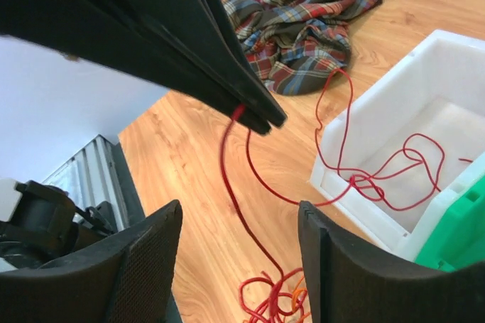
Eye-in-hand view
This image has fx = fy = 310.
is the plaid shirt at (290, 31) left of the jaws
Answer: No.
Determine whether the white bin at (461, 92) is within 10 centimeters of the end-effector fingertips.
Answer: No.
Measured only along the gripper's pointing direction, how far away from the fingertips is the plaid shirt? Tell me briefly.
Answer: 35.0 centimeters or so.
